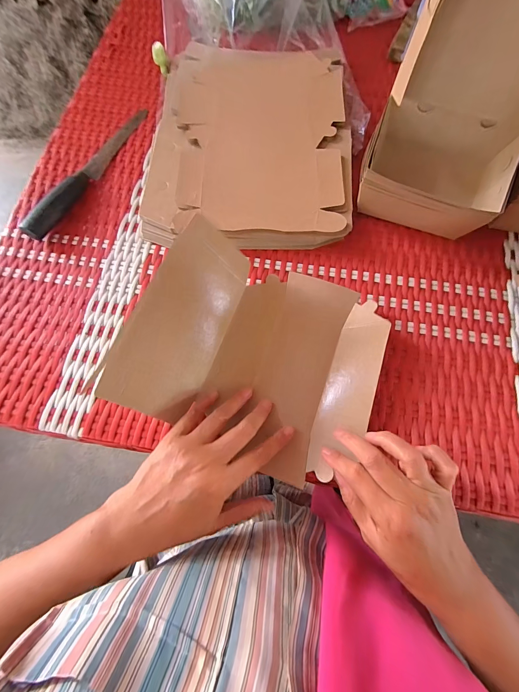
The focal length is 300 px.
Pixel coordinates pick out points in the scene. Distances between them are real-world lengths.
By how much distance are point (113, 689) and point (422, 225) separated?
0.47m

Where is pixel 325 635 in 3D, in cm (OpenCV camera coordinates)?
(4.1, 18.2, 18.7)

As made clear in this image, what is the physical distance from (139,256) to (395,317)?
0.31 meters

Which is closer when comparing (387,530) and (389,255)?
(387,530)

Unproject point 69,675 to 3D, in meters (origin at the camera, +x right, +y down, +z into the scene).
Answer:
(-0.104, 0.181, 0.164)

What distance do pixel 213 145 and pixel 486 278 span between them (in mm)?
373

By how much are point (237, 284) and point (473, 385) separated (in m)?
0.27

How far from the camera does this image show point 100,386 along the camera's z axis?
0.26 meters

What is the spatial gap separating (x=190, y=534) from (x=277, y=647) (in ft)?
0.30

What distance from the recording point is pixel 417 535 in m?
0.22

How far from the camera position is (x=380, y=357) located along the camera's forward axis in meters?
0.29

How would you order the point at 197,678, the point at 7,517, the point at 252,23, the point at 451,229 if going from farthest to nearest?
the point at 7,517
the point at 252,23
the point at 451,229
the point at 197,678

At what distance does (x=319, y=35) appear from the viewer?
0.46m

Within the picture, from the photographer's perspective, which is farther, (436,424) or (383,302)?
(383,302)

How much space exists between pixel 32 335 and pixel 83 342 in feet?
0.21

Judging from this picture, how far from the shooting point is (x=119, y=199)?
39.4cm

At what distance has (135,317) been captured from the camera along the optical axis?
265mm

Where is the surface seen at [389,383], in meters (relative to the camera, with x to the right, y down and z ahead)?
(0.136, 0.040, 0.311)

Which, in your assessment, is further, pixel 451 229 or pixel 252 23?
pixel 252 23

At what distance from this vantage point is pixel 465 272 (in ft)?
1.15

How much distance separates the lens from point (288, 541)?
27.4 cm

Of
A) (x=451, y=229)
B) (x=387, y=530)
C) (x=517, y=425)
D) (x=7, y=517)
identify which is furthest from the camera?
(x=7, y=517)

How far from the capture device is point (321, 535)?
28.3cm
